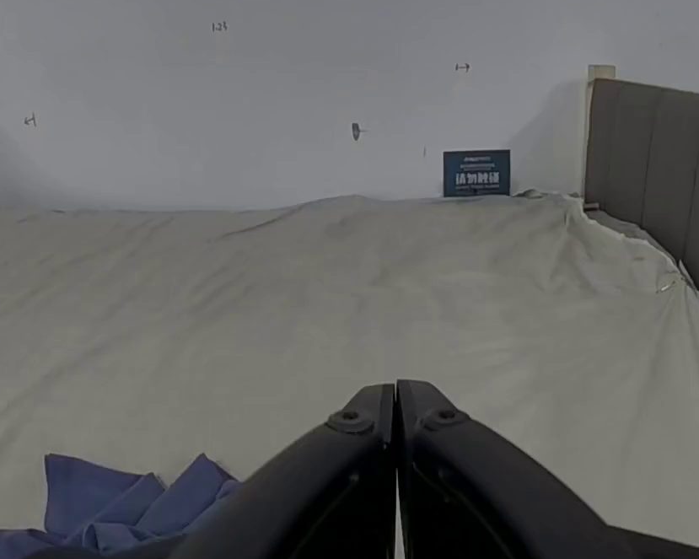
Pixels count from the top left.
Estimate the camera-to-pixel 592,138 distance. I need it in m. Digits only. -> 0.992
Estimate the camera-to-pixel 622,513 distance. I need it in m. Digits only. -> 0.348
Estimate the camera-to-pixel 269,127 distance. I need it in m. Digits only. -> 1.161
